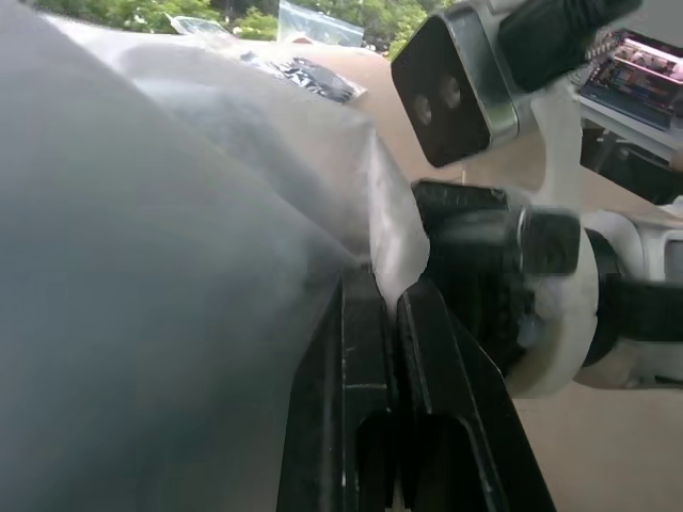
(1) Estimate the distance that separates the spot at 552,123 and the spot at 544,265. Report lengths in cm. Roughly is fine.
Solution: ~4 cm
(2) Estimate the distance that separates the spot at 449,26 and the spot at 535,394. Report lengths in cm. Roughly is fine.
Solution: ~10 cm
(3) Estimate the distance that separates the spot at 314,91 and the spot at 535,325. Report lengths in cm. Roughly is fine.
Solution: ~44 cm
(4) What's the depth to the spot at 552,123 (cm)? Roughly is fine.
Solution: ~11 cm
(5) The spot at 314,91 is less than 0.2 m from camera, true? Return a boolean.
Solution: false
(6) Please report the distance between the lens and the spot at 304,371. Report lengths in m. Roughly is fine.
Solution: ~0.06 m
